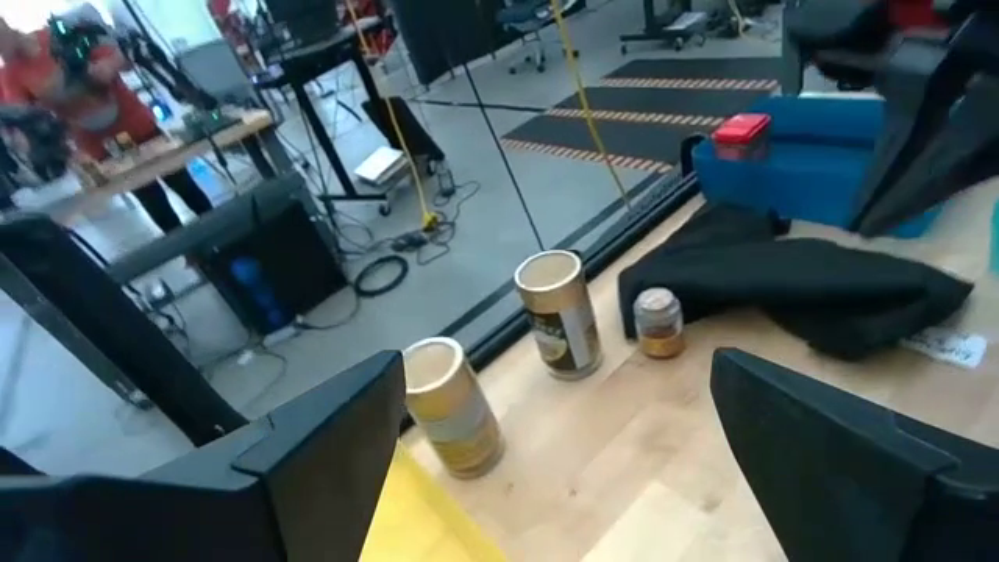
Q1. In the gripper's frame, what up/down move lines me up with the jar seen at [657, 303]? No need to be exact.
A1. It's 4 in down.

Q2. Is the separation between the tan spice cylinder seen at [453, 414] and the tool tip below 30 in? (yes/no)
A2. Yes.

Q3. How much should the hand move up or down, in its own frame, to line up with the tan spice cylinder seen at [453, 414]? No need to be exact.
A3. Shift 7 in down.

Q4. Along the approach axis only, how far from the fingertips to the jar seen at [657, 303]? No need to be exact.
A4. Estimated 12 in.

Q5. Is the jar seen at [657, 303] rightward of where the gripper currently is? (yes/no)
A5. Yes.

